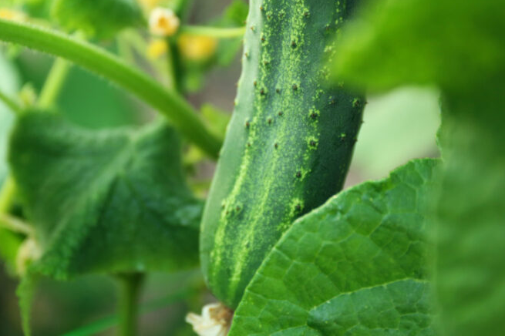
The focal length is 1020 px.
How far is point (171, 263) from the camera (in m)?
0.359
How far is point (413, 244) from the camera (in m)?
0.288
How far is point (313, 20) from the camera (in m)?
0.288
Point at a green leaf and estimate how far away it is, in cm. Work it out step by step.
Location: (105, 196)
Edges: (11, 149), (197, 249)
Span in pixels = √((197 − 11)² + (249 − 149)²) = 211 px
True span ≈ 7.6 cm
Depth = focal length × true span ÷ span in pixels = 1020 × 7.6 ÷ 211 = 36.7 cm
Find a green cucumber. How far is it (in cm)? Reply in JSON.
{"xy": [293, 82], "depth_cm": 29.3}
